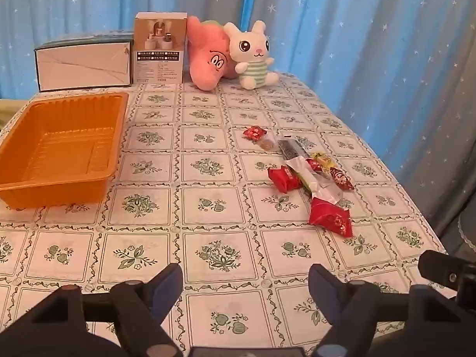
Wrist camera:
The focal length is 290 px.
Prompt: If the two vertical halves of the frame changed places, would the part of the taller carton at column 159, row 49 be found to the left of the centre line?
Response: no

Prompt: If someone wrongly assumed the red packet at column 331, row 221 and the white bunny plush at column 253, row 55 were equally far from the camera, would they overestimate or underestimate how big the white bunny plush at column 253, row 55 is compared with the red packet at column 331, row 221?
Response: underestimate

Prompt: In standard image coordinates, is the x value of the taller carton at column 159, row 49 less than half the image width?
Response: yes

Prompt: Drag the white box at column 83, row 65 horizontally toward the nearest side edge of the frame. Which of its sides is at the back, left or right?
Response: right

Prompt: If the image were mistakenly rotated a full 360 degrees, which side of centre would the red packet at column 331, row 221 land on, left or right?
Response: right

